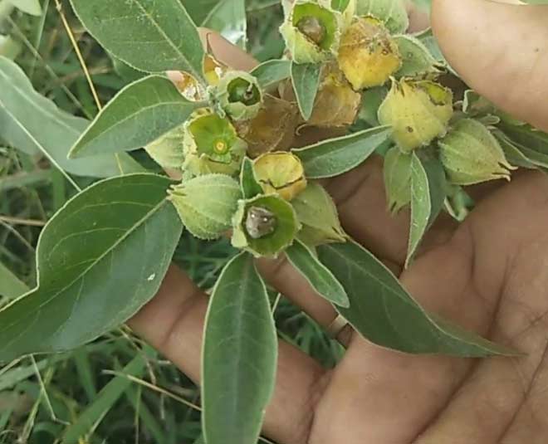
How wide does the fuzzy seed pod located at column 472, row 154 measure? Measure in cm. -> 1.5
How far are the yellow fruit pod located at column 416, row 112 and the brown dried husk located at column 270, row 127 from each other? Measure in cm. -> 3.5
how wide would u say the yellow fruit pod located at column 416, row 112 is
Measure in cm. -> 1.6
